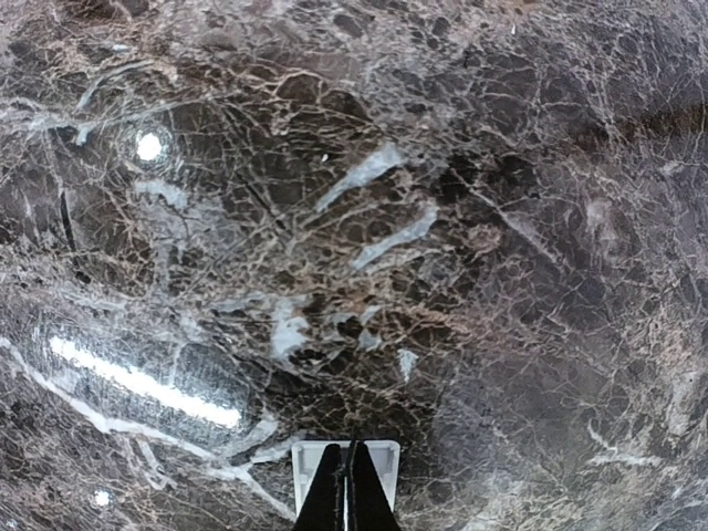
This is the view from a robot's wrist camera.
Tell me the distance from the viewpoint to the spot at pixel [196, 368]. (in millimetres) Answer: 92
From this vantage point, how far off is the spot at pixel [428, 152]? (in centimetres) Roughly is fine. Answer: 8
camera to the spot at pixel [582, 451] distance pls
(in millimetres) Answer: 101
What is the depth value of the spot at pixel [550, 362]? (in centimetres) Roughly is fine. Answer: 9
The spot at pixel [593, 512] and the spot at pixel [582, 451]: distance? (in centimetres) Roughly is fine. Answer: 4
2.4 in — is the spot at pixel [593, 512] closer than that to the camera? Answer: no
